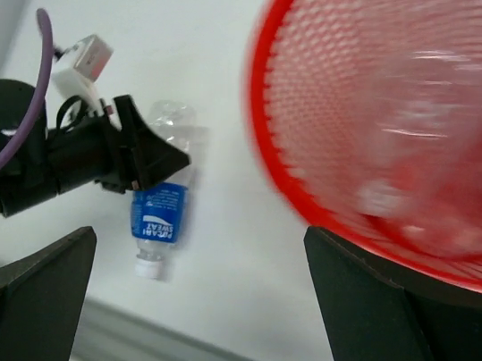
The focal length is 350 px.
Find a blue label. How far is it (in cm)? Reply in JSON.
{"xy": [158, 205], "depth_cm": 41.9}
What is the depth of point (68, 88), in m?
0.330
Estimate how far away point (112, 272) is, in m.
0.493
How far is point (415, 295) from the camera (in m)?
0.074
